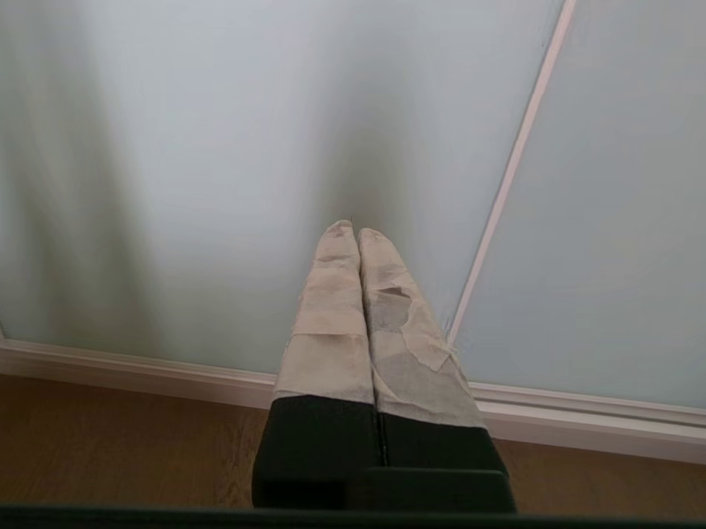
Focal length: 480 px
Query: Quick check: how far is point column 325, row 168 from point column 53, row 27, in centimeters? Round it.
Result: 37 centimeters.
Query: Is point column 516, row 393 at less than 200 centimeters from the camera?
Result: Yes.
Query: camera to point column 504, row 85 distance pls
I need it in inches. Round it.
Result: 22 inches.
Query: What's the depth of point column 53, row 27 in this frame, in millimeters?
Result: 529 millimeters.
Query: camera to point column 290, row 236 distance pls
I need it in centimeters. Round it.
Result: 70 centimeters.
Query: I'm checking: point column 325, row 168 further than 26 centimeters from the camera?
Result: Yes.
